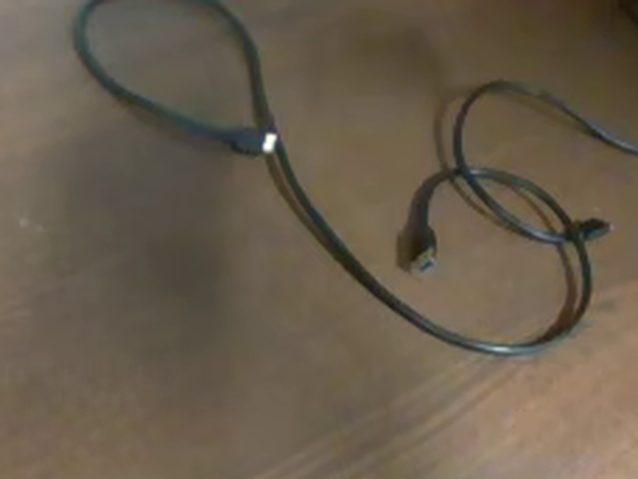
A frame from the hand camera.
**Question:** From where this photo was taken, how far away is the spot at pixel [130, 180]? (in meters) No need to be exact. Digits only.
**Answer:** 0.55

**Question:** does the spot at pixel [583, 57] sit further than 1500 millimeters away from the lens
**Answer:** Nope.

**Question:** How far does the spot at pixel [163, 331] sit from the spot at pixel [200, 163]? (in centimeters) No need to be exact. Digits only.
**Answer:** 13

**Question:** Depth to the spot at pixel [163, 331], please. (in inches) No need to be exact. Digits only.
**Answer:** 19

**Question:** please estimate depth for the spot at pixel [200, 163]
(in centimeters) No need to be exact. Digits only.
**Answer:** 59

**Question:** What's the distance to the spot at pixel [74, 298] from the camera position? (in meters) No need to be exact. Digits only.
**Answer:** 0.48

